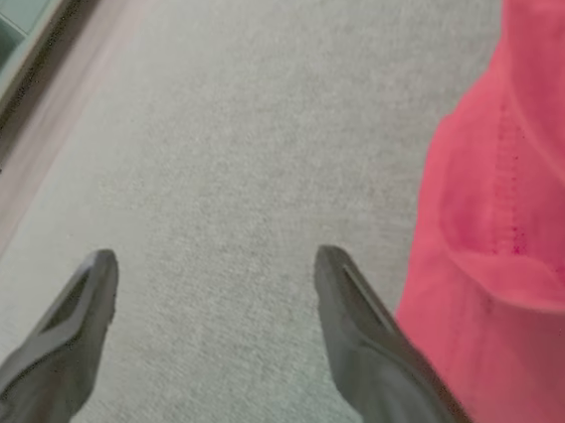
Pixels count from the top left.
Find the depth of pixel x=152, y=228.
24.3 cm
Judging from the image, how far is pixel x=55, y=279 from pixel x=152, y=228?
9.8 cm
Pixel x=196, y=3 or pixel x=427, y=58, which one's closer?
pixel x=427, y=58
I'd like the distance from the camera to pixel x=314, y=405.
14.5 cm
